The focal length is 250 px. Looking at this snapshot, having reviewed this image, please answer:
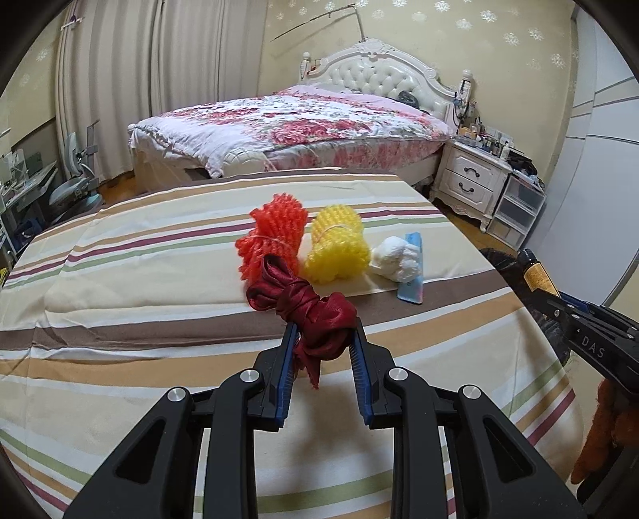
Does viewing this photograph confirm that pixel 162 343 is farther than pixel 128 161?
No

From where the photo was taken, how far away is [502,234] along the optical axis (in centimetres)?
151.8

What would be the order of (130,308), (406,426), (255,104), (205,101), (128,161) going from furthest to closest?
(205,101)
(128,161)
(255,104)
(130,308)
(406,426)

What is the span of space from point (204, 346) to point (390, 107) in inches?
74.95

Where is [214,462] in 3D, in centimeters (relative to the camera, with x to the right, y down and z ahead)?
(-2.6, 4.6, 4.0)

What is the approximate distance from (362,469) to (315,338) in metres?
0.093

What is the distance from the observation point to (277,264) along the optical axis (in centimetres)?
13.4

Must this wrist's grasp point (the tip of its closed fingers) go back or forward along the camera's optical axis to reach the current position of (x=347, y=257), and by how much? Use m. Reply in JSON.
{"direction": "forward", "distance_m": 0.056}

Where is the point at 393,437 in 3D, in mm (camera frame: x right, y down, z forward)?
(44, 106, 123)

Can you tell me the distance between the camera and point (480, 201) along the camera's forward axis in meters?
1.495

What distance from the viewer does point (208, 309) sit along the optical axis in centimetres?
18.1

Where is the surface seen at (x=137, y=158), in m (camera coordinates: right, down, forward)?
(-1.436, -0.850, 1.343)

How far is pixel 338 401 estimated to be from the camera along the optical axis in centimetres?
14.0

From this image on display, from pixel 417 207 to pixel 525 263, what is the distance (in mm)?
187

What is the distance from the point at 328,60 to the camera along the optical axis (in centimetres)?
195.9

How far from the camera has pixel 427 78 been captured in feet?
4.966

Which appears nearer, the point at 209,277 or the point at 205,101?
the point at 209,277

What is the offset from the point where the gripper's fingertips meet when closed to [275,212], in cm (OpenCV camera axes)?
(-3.6, -7.7, 5.3)

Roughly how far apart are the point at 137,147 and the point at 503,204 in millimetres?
2619

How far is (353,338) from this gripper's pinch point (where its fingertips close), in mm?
32

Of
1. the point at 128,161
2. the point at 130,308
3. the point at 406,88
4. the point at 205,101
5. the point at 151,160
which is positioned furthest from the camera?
the point at 205,101

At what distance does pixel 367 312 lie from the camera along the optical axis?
193 mm

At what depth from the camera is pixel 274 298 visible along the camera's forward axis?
0.403 feet

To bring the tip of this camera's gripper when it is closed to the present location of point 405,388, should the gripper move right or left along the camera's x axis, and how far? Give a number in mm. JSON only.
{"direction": "right", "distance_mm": 26}

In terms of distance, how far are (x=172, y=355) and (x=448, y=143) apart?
1.916 metres

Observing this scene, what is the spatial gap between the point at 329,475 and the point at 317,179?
0.372m

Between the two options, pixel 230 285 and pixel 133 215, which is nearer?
pixel 230 285
